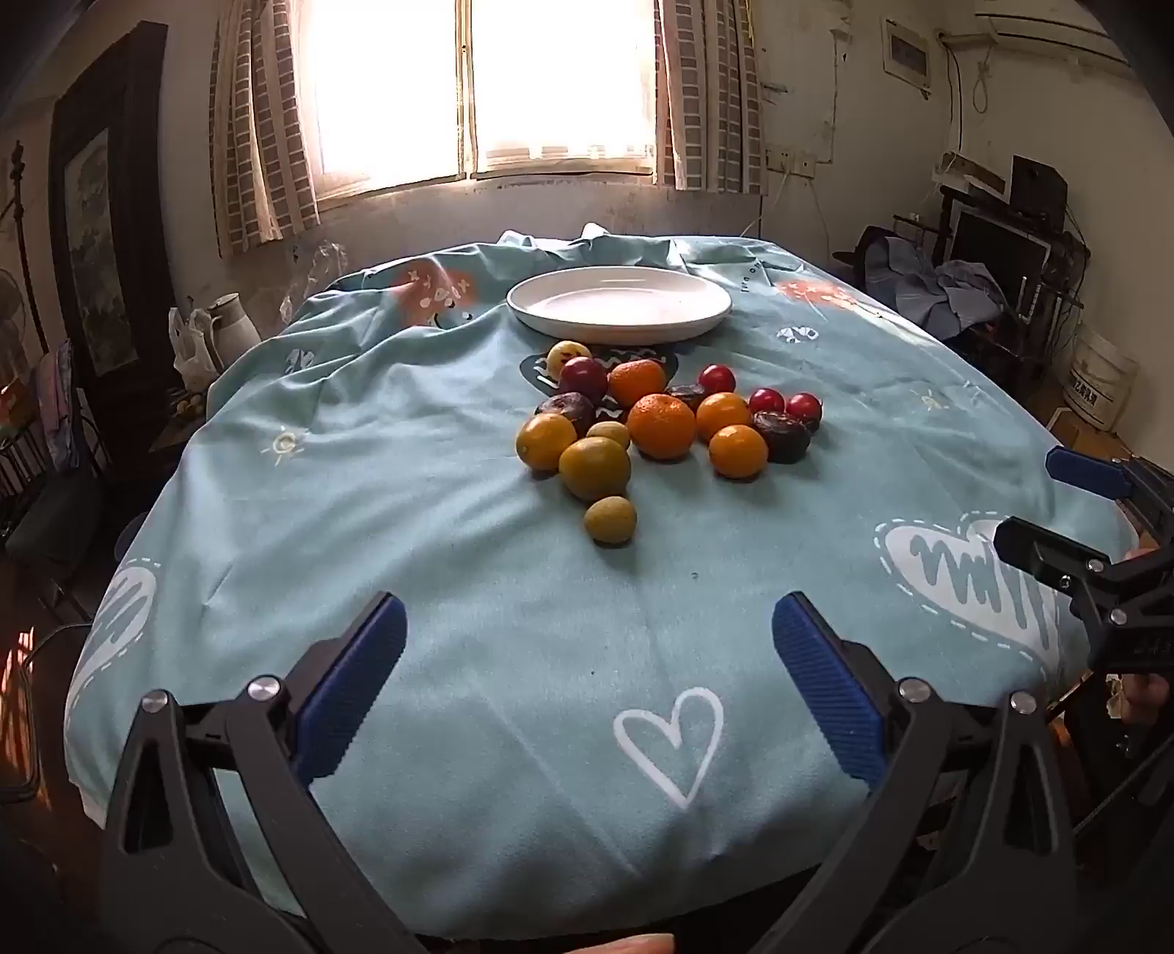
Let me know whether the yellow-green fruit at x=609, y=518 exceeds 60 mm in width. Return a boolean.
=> false
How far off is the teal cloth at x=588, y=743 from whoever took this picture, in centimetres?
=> 14.8 cm
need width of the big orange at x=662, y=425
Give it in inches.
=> 1.8 in
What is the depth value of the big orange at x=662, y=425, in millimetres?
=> 285 mm
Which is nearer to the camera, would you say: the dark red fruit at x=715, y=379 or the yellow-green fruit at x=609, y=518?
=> the yellow-green fruit
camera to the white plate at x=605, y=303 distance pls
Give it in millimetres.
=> 537 mm
